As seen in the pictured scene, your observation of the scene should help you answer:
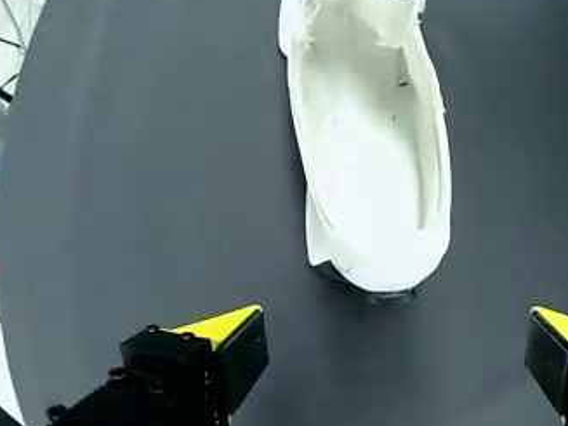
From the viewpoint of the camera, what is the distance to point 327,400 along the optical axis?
247 millimetres

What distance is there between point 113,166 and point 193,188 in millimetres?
84

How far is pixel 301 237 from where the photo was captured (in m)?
0.26

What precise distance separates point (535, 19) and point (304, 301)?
32.4 cm

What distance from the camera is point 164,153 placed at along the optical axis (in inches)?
11.23

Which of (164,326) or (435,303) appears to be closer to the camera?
(435,303)

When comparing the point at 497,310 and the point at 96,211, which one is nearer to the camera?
the point at 497,310

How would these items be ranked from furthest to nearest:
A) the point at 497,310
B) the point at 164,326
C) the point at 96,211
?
the point at 96,211, the point at 164,326, the point at 497,310

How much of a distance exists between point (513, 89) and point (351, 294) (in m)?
0.21

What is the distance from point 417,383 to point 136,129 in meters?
0.30

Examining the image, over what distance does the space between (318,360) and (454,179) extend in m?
0.17

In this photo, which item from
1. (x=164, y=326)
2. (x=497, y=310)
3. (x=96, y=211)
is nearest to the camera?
(x=497, y=310)

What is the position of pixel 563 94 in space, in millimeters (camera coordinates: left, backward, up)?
(-236, -235, 103)

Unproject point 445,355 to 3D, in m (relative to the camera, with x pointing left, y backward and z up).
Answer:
(-0.111, -0.235, -0.108)

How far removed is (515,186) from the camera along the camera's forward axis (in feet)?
0.78

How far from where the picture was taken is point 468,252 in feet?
0.79

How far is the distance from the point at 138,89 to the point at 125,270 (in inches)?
5.95

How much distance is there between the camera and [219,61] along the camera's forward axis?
11.27 inches

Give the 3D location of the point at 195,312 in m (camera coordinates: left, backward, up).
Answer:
(0.071, -0.270, -0.075)

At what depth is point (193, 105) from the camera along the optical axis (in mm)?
285

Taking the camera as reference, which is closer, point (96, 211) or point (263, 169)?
point (263, 169)

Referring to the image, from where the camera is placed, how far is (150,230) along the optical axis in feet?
0.92

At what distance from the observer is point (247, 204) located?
0.27 m
